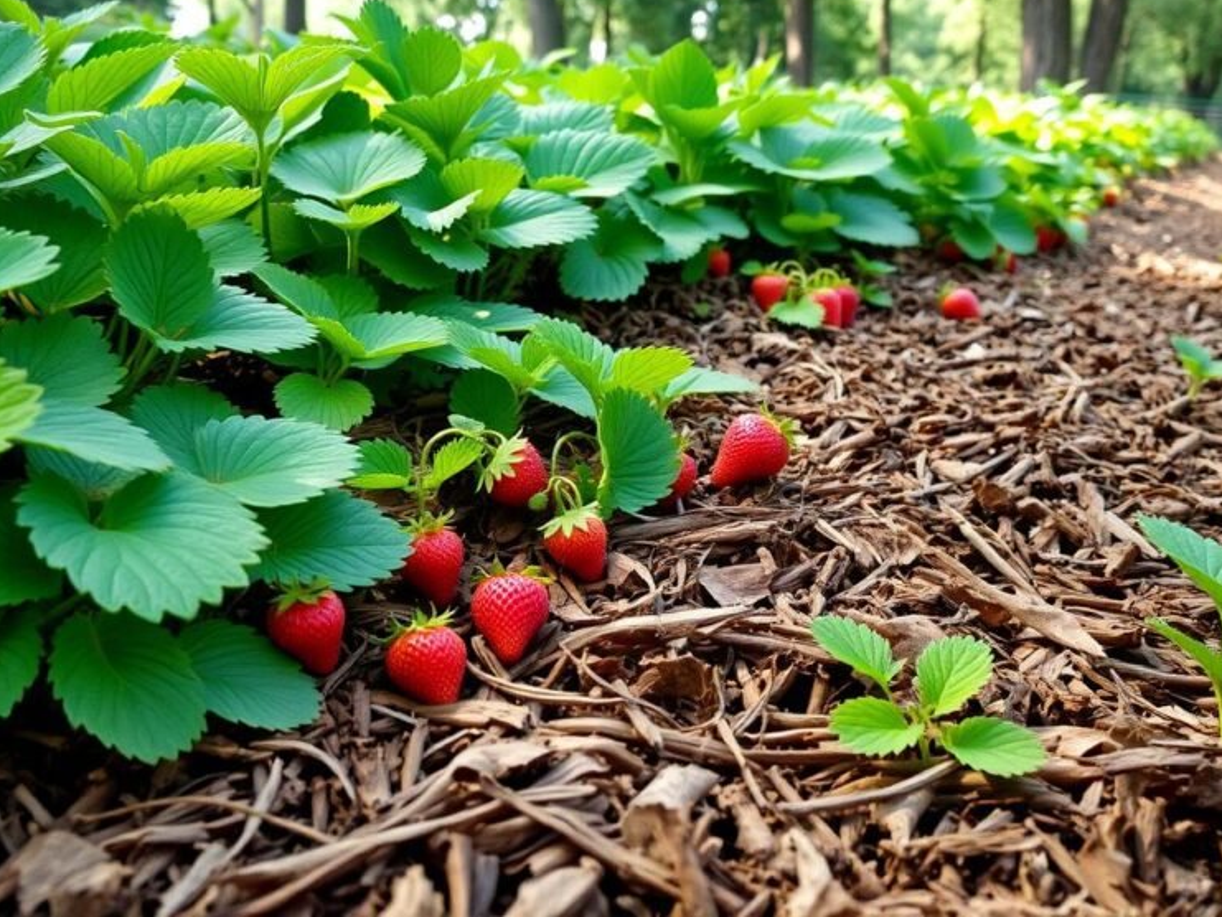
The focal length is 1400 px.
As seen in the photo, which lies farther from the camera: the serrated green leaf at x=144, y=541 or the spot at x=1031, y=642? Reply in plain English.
As for the serrated green leaf at x=144, y=541 and the spot at x=1031, y=642, the farther away is the spot at x=1031, y=642.
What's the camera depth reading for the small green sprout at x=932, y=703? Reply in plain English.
The small green sprout at x=932, y=703 sits 510 mm from the camera.
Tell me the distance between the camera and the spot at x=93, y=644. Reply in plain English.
The distance from the camera to the spot at x=93, y=644 comes out to 487 mm.
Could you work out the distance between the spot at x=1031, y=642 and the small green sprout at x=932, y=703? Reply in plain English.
Measured point to point, the spot at x=1031, y=642 and the small green sprout at x=932, y=703 are 113 mm apart.
